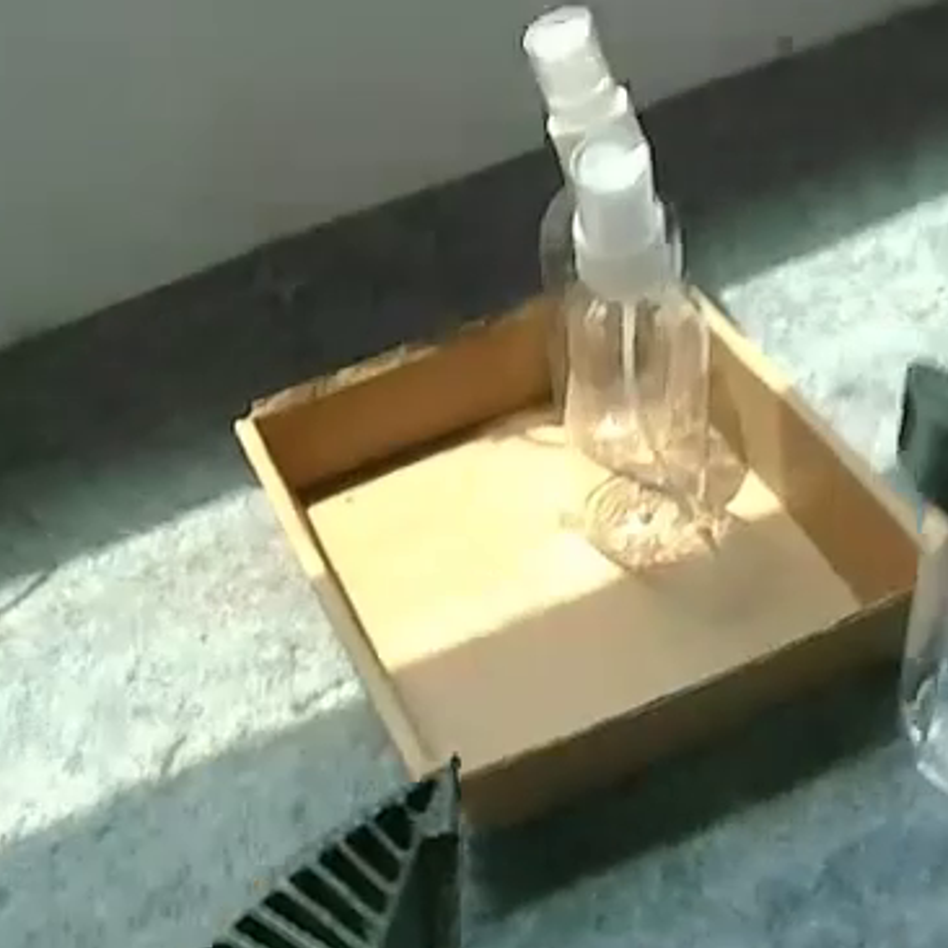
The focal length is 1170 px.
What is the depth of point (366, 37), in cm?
44.3
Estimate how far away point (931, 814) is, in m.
0.30
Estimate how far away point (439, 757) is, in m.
0.33
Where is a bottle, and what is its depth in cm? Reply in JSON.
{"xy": [654, 493], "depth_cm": 37.7}
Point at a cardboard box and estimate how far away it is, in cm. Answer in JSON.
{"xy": [511, 654], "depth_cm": 34.8}
